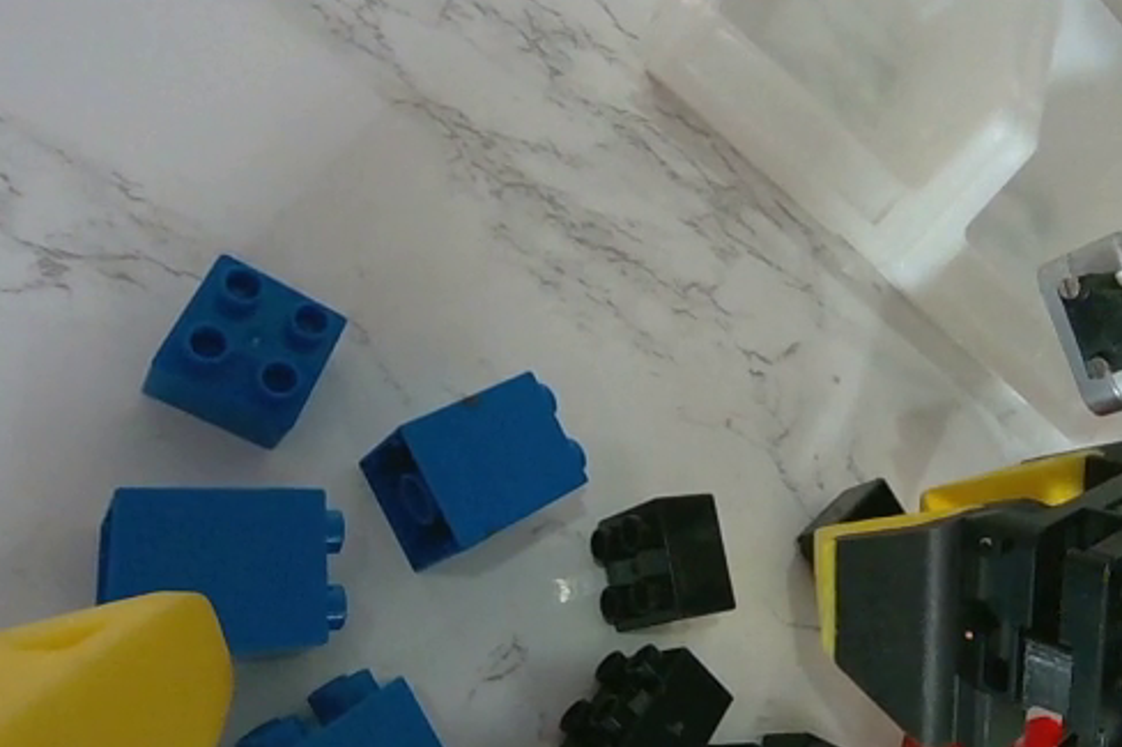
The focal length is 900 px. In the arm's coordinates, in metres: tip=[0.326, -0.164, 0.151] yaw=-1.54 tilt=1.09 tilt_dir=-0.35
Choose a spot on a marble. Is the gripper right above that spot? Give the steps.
Marble: pixel (327, 49)
Spot straight below the gripper: (354, 712)
Gap right in the image ≈ -0.029 m
Gap up in the image ≈ 0.181 m
Image right, in the arm's axes = (cos(yaw), sin(yaw)) = (cos(-1.54), sin(-1.54)) = (0.031, -1.000)
Image up, in the arm's axes = (-sin(yaw), cos(yaw)) = (1.000, 0.031)
Move = gap right · image right + gap up · image up = -0.029 · (0.031, -1.000) + 0.181 · (1.000, 0.031) = (0.180, 0.035) m
Target = tip + move = (0.326, -0.164) + (0.180, 0.035) = (0.506, -0.129) m
Length of the move = √(0.180² + 0.035²) = 0.183 m
Lined up (within 0.02 m)? 0.183 ≥ 0.02, so no
